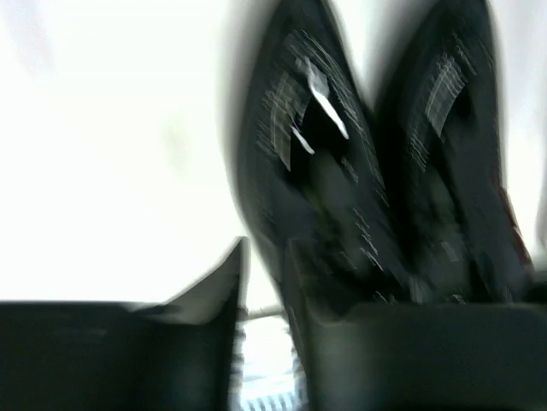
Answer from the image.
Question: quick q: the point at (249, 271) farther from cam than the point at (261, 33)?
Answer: yes

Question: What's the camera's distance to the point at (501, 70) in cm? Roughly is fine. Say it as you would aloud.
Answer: twenty-five centimetres

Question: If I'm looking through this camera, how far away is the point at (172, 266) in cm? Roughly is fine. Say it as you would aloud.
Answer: twenty-eight centimetres

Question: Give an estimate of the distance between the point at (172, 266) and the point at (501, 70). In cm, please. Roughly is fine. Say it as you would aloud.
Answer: thirty centimetres

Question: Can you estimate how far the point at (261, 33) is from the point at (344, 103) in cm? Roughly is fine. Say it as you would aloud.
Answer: six centimetres

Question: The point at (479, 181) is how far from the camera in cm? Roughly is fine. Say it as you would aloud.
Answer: twenty-two centimetres

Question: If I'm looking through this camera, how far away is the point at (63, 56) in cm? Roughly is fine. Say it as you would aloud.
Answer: twenty-one centimetres

